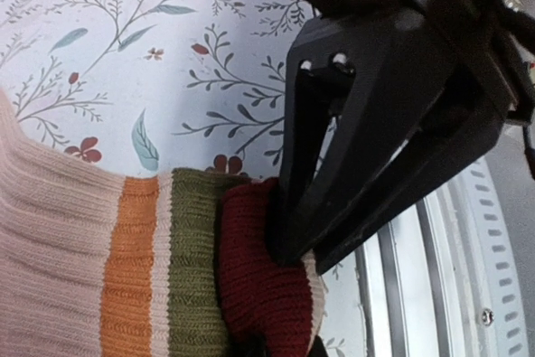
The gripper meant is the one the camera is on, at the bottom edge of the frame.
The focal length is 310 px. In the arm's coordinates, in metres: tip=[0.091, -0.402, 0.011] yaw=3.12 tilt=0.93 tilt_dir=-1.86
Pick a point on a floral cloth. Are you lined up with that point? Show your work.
Floral cloth: pixel (143, 79)
Going straight down, the gripper lands at: (277, 346)
Gap right in the picture ≈ -0.070 m
Gap up in the picture ≈ 0.115 m
Picture right, in the arm's axes = (cos(yaw), sin(yaw)) = (cos(3.12), sin(3.12)) = (-1.000, 0.022)
Picture up, in the arm's axes = (-sin(yaw), cos(yaw)) = (-0.022, -1.000)
Move = gap right × picture right + gap up × picture up = -0.070 × (-1.000, 0.022) + 0.115 × (-0.022, -1.000) = (0.067, -0.117) m
Target = tip + move = (0.091, -0.402) + (0.067, -0.117) = (0.158, -0.519) m
Distance to move = √(0.067² + (-0.117)²) = 0.135 m
Lined up (within 0.02 m)? 0.135 ≥ 0.02, so no
